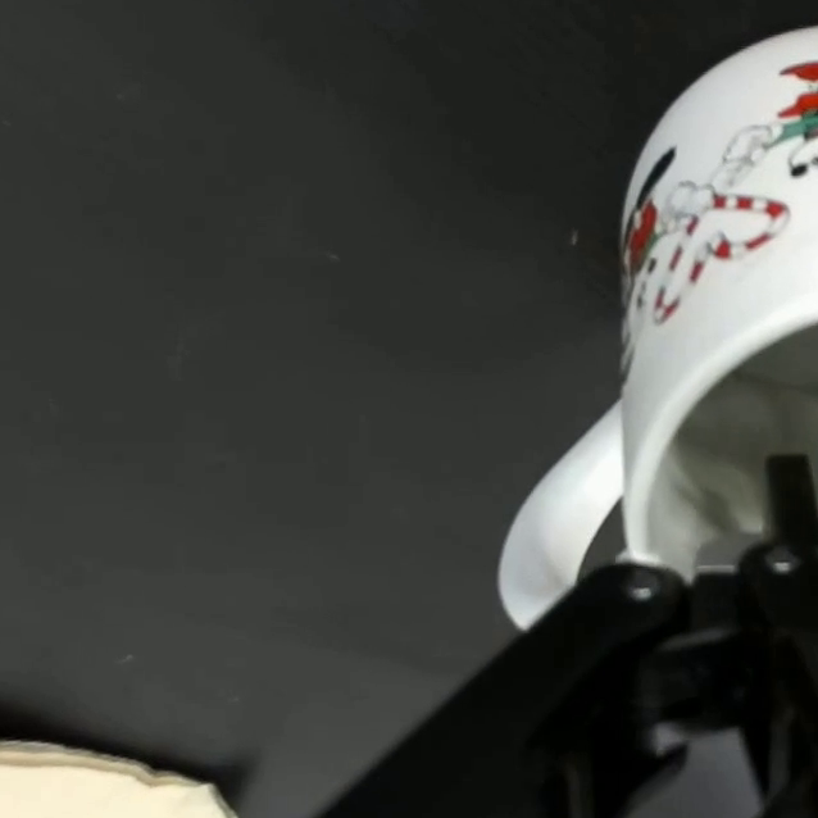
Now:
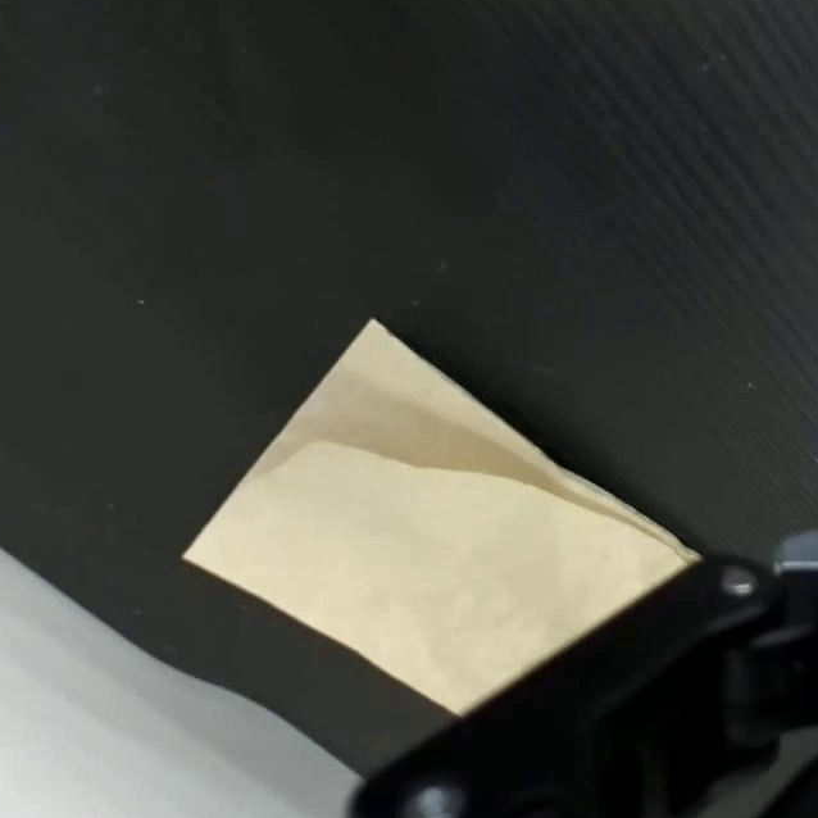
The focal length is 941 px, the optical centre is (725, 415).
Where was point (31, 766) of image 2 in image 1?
out of view
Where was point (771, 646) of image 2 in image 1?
on the gripper
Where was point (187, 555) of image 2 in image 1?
out of view
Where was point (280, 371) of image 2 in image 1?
out of view
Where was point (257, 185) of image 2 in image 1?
out of view
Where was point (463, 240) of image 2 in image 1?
out of view
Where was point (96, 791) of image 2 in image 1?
out of view
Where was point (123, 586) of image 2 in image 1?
out of view
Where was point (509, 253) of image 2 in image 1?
out of view
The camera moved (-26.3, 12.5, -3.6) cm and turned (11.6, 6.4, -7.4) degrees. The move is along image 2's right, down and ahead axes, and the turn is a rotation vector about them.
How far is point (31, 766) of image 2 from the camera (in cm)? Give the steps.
Same point in image 1: out of view, so can't triangulate
Depth by eye ≈ 30.5 cm
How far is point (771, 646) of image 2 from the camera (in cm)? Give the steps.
Same point in image 1: it moves with the camera, so can't triangulate
Depth by eye ≈ 11.9 cm
